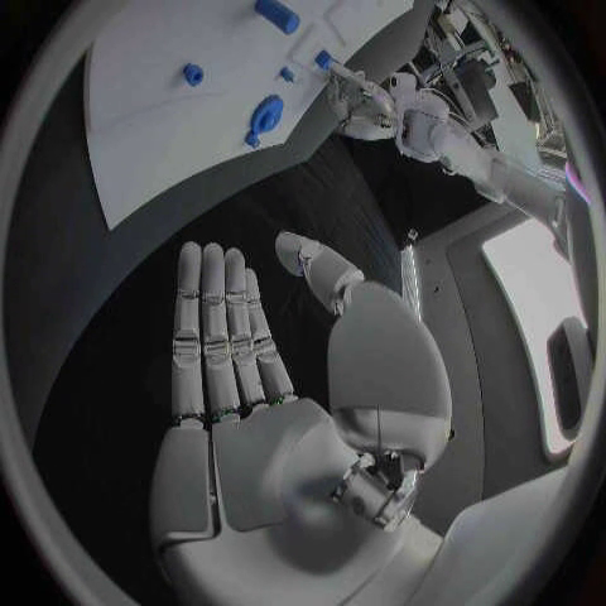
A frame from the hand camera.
Q: distance from camera to the disc at 265,116? Measure in inches. No need to be exact. Say it as you would aloud.
A: Eight inches
Q: Depth of pixel 215,139 from the viewer? Measure in inches. No need to be exact. Say it as you would aloud.
A: Seven inches
Q: I wonder if pixel 326,124 is further away from the camera than pixel 431,274. Answer yes or no.
A: No
Q: Which would the camera see as farther away: pixel 157,244 or pixel 236,124?
A: Pixel 157,244
Q: Guess how far pixel 265,115 is from the lens. Measure in inches. No need to be exact. Say it as you would aloud.
A: Eight inches
